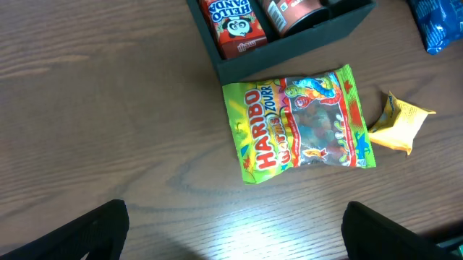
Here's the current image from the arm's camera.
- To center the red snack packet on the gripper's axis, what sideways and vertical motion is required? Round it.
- 0 inches to the right; 2 inches up
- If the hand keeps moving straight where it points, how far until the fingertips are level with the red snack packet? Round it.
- 10 inches
